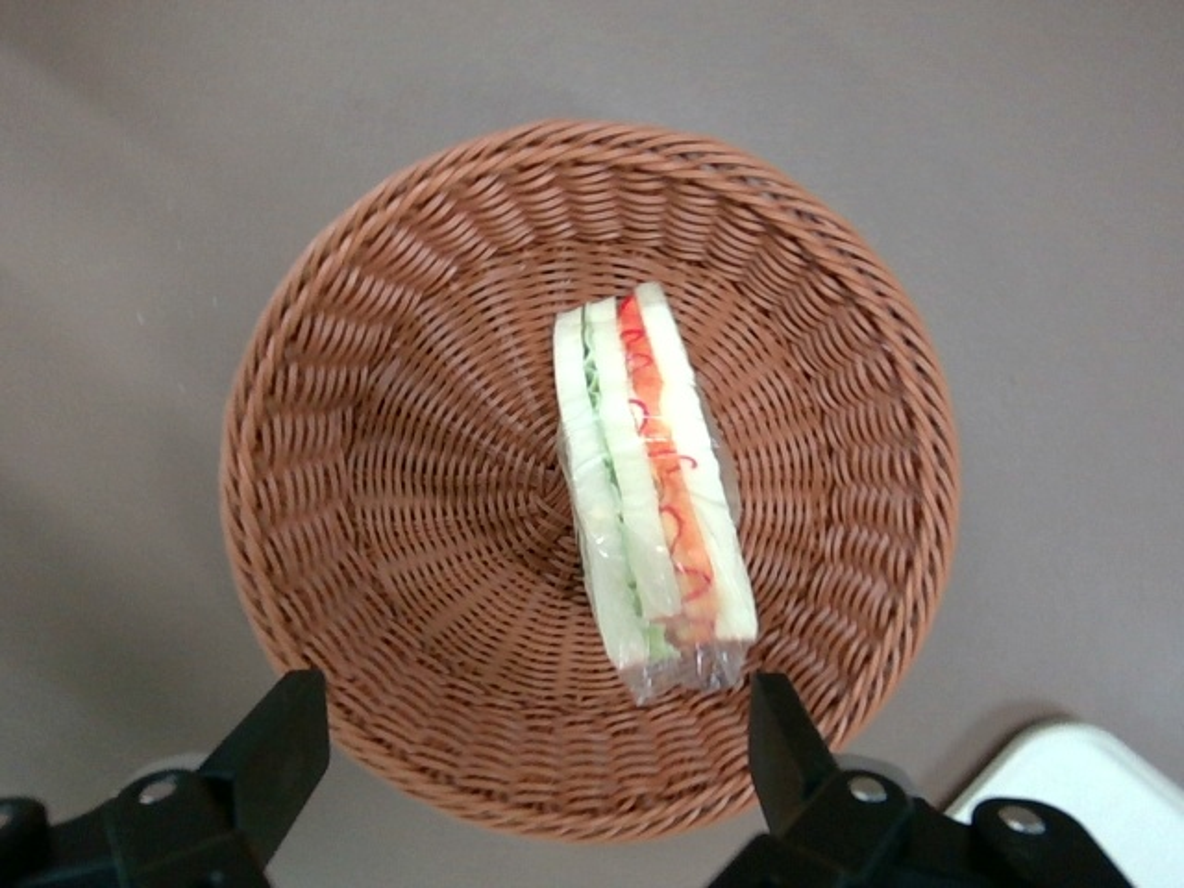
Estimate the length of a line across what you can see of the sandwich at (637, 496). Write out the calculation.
Actual size ≈ 5.1 cm
Endpoints: (573, 511), (725, 476)
Size in pixels = √((725 − 573)² + (511 − 476)²) = 156 px
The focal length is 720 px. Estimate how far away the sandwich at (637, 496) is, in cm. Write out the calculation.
Depth = focal length × actual size ÷ size in pixels = 720 × 5.1 ÷ 156 = 23.5 cm
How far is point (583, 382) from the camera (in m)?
0.262
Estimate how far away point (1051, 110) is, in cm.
31.2
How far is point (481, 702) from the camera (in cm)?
33.5
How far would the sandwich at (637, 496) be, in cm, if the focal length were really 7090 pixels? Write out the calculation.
Depth = focal length × actual size ÷ size in pixels = 7090 × 5.1 ÷ 156 = 231.8 cm
